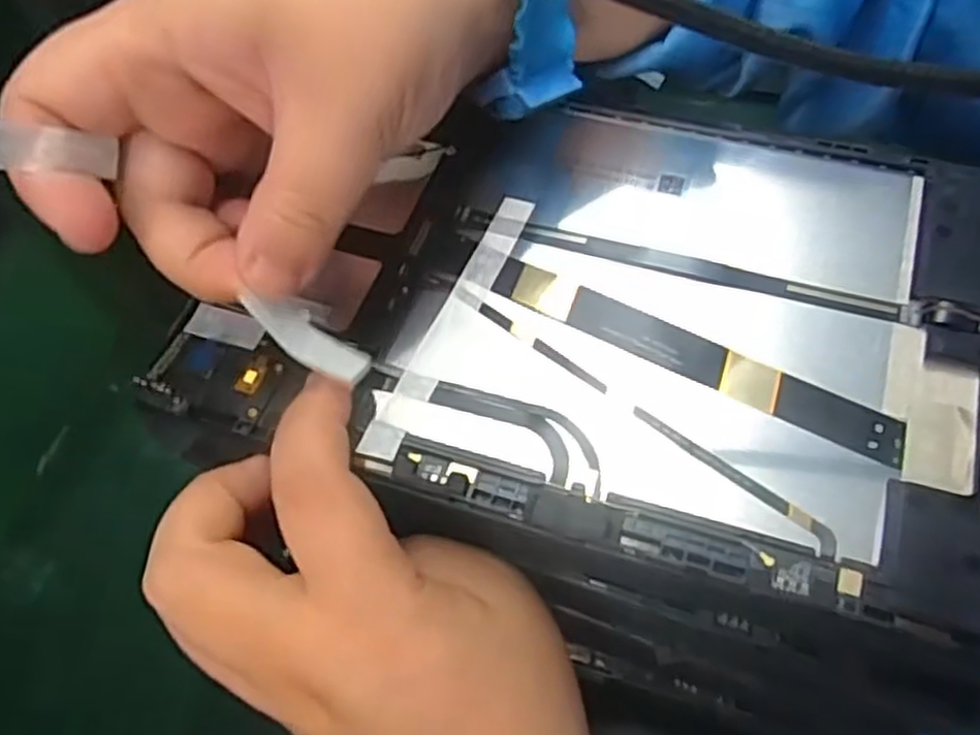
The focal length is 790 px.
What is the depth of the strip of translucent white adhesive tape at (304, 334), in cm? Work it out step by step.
Endpoints: (243, 294), (358, 382)
True span ≈ 3.6 cm
Apparent span = √((358 − 243)² + (382 − 294)²) = 145 px
Depth = focal length × true span / apparent span = 790 × 3.6 / 145 = 19.6 cm
